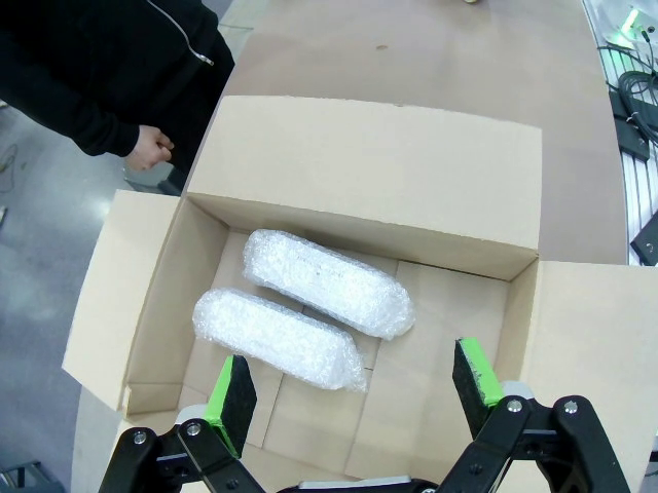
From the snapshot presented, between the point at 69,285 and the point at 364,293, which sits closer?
the point at 364,293

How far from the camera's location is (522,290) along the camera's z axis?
1.026ft

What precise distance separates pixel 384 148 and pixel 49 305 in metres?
2.13

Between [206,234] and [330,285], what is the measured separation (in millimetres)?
176

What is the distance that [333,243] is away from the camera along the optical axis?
0.40 m

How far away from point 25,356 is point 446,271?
235.7 centimetres

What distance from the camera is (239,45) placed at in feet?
6.08

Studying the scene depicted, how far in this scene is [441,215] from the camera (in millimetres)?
300

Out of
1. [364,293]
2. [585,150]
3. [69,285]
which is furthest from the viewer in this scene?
[69,285]

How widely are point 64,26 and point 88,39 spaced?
56 mm

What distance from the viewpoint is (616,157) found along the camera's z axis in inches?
14.90

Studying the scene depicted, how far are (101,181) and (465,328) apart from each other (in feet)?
6.86

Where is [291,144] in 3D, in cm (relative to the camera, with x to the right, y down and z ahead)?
(-3.6, -10.3, 34.9)

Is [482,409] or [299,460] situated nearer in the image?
[482,409]

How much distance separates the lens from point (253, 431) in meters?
0.38

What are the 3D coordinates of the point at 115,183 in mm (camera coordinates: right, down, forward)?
(-1157, -366, 1777)

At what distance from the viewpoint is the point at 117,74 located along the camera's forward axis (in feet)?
1.75

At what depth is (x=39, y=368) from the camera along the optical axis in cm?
156.2

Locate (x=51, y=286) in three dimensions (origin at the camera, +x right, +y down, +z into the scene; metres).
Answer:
(-1.569, 0.202, 1.697)

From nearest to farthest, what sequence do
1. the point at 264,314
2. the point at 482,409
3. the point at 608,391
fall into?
1. the point at 482,409
2. the point at 608,391
3. the point at 264,314

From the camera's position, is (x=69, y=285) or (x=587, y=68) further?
(x=69, y=285)

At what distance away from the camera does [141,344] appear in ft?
1.12

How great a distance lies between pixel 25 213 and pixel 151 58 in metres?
2.26
